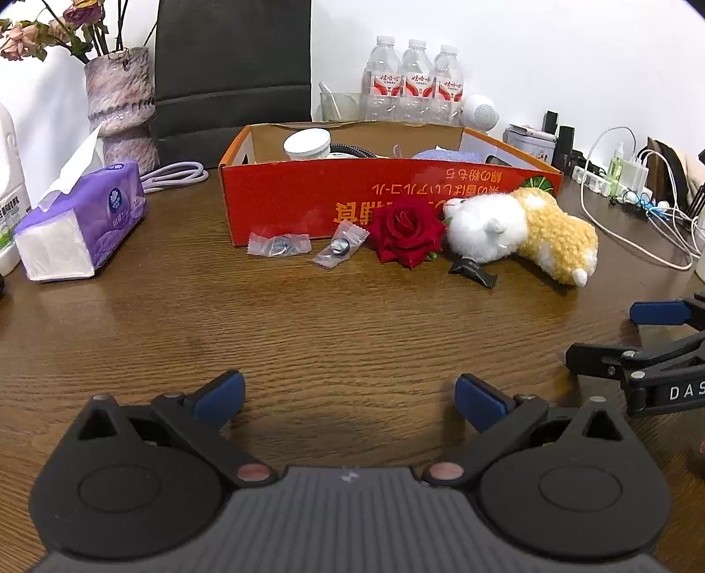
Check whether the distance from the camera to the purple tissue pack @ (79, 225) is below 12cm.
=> no
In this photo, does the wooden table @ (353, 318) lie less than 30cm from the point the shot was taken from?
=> yes
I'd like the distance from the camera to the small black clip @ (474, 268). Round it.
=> 23cm
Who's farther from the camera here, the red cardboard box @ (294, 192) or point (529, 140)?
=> point (529, 140)
